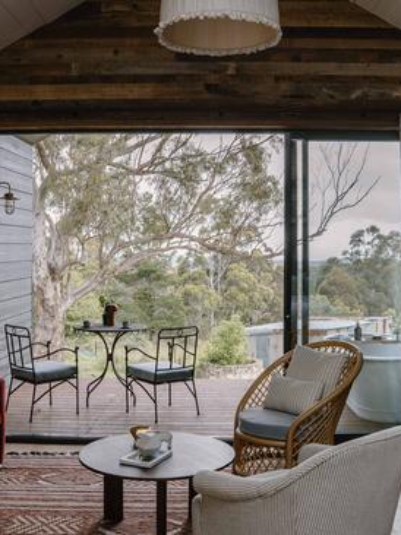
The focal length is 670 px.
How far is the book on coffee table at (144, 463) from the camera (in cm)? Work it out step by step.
Edge pixels: (119, 459), (171, 456)
Actual span ≈ 24.1 cm
Span in the image = sqrt((171 - 119)^2 + (459 - 456)^2) = 52 px
Distance = focal length * actual span / span in the image = 670 * 24.1 / 52 = 310.5 cm
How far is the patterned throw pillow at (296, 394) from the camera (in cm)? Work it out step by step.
Edge pixels: (267, 388), (320, 398)
Actual span ≈ 31.2 cm
Span in the image = sqrt((320 - 267)^2 + (398 - 388)^2) = 54 px
Distance = focal length * actual span / span in the image = 670 * 31.2 / 54 = 387.1 cm
